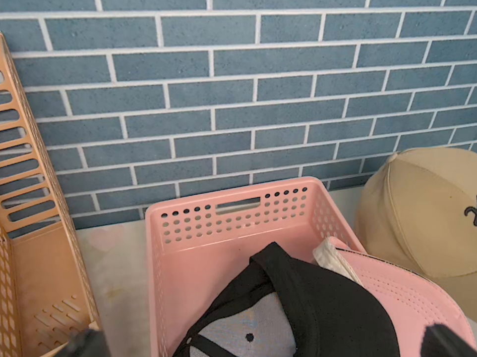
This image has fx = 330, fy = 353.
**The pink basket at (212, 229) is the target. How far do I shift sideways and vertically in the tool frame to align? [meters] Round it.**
Move 0.07 m to the left and 0.24 m down.

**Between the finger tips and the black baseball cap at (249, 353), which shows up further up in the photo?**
The finger tips are further up in the photo.

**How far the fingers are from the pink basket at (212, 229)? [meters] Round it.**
Close to 0.41 m.

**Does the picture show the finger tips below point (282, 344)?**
No.

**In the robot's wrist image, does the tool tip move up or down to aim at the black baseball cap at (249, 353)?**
Down from the camera's view.

